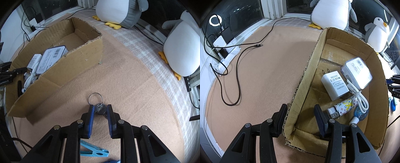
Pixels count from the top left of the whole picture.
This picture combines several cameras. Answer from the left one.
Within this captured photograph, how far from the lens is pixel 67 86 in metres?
0.142

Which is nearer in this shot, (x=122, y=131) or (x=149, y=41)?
(x=122, y=131)

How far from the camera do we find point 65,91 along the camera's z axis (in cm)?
13.9

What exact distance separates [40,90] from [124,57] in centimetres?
17.8

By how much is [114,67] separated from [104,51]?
0.161 ft

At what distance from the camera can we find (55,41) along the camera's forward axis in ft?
0.599

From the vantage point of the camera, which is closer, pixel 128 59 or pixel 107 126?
pixel 107 126

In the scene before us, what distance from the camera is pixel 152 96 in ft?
0.424

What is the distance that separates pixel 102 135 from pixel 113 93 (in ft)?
0.255

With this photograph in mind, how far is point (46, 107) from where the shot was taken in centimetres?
13.1

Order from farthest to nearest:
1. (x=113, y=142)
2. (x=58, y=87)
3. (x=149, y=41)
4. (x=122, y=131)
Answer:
(x=149, y=41)
(x=58, y=87)
(x=113, y=142)
(x=122, y=131)

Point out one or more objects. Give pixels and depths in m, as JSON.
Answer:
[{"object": "silver key", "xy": [100, 109], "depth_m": 0.123}]

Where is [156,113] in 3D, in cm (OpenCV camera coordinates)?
(11.2, 5.2, 11.8)

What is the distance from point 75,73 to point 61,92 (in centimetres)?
4.8

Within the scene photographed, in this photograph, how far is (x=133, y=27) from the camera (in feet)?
0.683

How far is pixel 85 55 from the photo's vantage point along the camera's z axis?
0.349ft

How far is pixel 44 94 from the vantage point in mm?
115

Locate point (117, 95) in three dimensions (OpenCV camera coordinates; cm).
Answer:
(3.1, 1.6, 13.4)
